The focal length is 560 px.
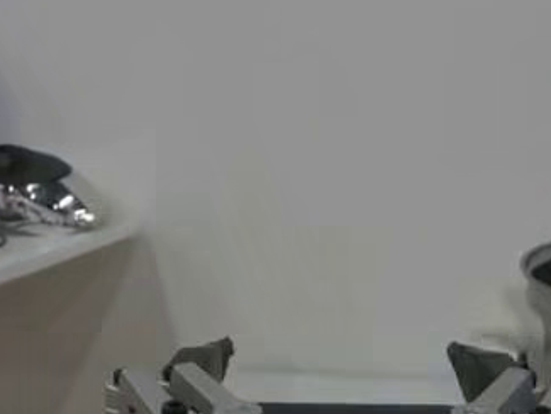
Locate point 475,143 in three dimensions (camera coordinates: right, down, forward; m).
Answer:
(0.240, -0.076, 0.651)

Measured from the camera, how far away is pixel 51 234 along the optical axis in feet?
2.295

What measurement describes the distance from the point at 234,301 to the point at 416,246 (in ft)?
0.837

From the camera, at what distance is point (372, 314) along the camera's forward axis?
71.1 cm

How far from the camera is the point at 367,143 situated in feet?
2.256

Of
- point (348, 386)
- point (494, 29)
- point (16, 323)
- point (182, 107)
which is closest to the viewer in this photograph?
point (494, 29)

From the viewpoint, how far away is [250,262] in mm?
750

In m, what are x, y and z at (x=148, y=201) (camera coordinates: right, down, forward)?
(-0.172, -0.008, 0.781)

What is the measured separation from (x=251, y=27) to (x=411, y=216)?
1.020 ft

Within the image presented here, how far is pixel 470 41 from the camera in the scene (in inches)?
25.21

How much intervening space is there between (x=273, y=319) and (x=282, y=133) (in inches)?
9.75

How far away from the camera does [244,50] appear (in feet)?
2.362

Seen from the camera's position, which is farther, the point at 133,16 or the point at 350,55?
the point at 133,16

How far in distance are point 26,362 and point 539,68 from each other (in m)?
0.824

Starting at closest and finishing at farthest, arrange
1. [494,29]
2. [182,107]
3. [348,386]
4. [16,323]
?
1. [494,29]
2. [348,386]
3. [182,107]
4. [16,323]

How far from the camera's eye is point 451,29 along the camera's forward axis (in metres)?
0.645

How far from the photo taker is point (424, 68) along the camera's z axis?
0.659m

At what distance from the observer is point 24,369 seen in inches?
34.30

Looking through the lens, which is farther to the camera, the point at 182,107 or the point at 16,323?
the point at 16,323

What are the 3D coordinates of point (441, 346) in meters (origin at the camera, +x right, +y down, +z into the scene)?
(0.212, 0.177, 0.690)

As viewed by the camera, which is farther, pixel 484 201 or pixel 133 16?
pixel 133 16

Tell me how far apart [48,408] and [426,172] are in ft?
2.176

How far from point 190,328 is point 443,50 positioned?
494 mm
